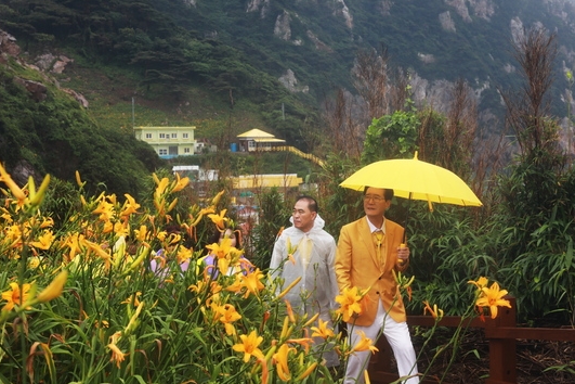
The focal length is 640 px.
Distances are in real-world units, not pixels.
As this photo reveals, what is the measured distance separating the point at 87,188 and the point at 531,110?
1041 cm

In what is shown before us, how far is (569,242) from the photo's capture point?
3366 millimetres

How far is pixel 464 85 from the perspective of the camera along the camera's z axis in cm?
637

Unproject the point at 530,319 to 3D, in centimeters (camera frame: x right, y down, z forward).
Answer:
(135, 71, 350)

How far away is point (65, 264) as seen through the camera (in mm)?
1997

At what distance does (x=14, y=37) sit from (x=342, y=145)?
31.1 metres

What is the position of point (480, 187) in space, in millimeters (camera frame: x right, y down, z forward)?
(1494, -38, 4896)

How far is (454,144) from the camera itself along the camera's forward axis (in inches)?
198

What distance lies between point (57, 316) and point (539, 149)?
9.49ft

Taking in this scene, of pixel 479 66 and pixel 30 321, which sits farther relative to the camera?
pixel 479 66

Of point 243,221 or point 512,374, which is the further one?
point 243,221

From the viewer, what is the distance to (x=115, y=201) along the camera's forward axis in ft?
6.27

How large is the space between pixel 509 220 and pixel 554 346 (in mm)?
750

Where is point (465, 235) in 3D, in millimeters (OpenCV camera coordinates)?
(1145, 283, 4071)

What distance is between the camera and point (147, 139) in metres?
30.6

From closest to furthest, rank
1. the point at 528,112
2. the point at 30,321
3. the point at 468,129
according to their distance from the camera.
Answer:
1. the point at 30,321
2. the point at 528,112
3. the point at 468,129

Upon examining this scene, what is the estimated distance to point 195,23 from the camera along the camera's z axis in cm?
5143

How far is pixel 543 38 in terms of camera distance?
4.01m

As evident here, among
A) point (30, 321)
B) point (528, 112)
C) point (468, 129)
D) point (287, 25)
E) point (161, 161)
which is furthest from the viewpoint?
point (287, 25)

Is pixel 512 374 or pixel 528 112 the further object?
pixel 528 112

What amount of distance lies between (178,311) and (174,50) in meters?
38.9

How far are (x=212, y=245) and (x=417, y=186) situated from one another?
5.11ft

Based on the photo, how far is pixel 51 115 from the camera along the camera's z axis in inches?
660
